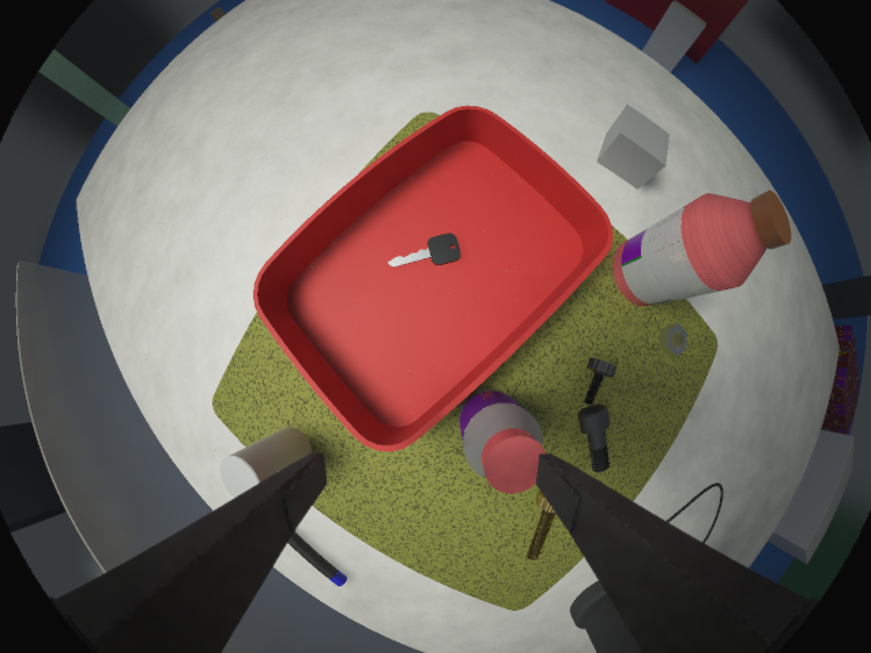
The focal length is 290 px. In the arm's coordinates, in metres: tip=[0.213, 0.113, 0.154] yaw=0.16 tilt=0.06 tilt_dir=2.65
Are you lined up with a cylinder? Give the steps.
Cylinder: pixel (263, 459)
Spot straight below the gripper: (438, 412)
Gap right in the picture ≈ -0.112 m
Gap up in the picture ≈ -0.025 m
Picture right, in the arm's axes = (cos(yaw), sin(yaw)) = (cos(0.16), sin(0.16)) = (0.987, 0.159)
Picture up, in the arm's axes = (-sin(yaw), cos(yaw)) = (-0.159, 0.987)
Move = gap right × picture right + gap up × picture up = -0.112 × (0.987, 0.159) + (-0.025) × (-0.159, 0.987) = (-0.107, -0.042) m
Target = tip + move = (0.213, 0.113) + (-0.107, -0.042) = (0.106, 0.071) m
Distance to move = √((-0.107)² + (-0.042)²) = 0.115 m
Lined up (within 0.02 m)? 0.115 ≥ 0.02, so no
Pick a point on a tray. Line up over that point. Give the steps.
Tray: pixel (426, 309)
Spot straight below the gripper: (438, 412)
Gap right in the picture ≈ -0.009 m
Gap up in the picture ≈ 0.078 m
Picture right, in the arm's axes = (cos(yaw), sin(yaw)) = (cos(0.16), sin(0.16)) = (0.987, 0.159)
Picture up, in the arm's axes = (-sin(yaw), cos(yaw)) = (-0.159, 0.987)
Move = gap right × picture right + gap up × picture up = -0.009 × (0.987, 0.159) + 0.078 × (-0.159, 0.987) = (-0.021, 0.076) m
Target = tip + move = (0.213, 0.113) + (-0.021, 0.076) = (0.192, 0.189) m
Distance to move = √((-0.021)² + 0.076²) = 0.079 m
Already lined up (within 0.02 m)? 0.079 ≥ 0.02, so no
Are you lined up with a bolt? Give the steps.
Bolt: pixel (596, 434)
Spot straight below the gripper: (438, 412)
Gap right in the picture ≈ 0.124 m
Gap up in the picture ≈ -0.018 m
Picture right, in the arm's axes = (cos(yaw), sin(yaw)) = (cos(0.16), sin(0.16)) = (0.987, 0.159)
Picture up, in the arm's axes = (-sin(yaw), cos(yaw)) = (-0.159, 0.987)
Move = gap right × picture right + gap up × picture up = 0.124 × (0.987, 0.159) + (-0.018) × (-0.159, 0.987) = (0.125, 0.002) m
Target = tip + move = (0.213, 0.113) + (0.125, 0.002) = (0.338, 0.115) m
Distance to move = √(0.125² + 0.002²) = 0.125 m
Lined up (within 0.02 m)? 0.125 ≥ 0.02, so no
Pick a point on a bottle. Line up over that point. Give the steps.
Bottle: pixel (501, 440)
Spot straight below the gripper: (438, 412)
Gap right in the picture ≈ 0.031 m
Gap up in the picture ≈ 0.010 m, ignoring height (the point only appears below the landing spot because of the viewpoint)
Picture right, in the arm's axes = (cos(yaw), sin(yaw)) = (cos(0.16), sin(0.16)) = (0.987, 0.159)
Picture up, in the arm's axes = (-sin(yaw), cos(yaw)) = (-0.159, 0.987)
Move = gap right × picture right + gap up × picture up = 0.031 × (0.987, 0.159) + 0.010 × (-0.159, 0.987) = (0.029, 0.015) m
Target = tip + move = (0.213, 0.113) + (0.029, 0.015) = (0.242, 0.128) m
Distance to move = √(0.029² + 0.015²) = 0.033 m
Already lined up (within 0.02 m)? 0.033 ≥ 0.02, so no
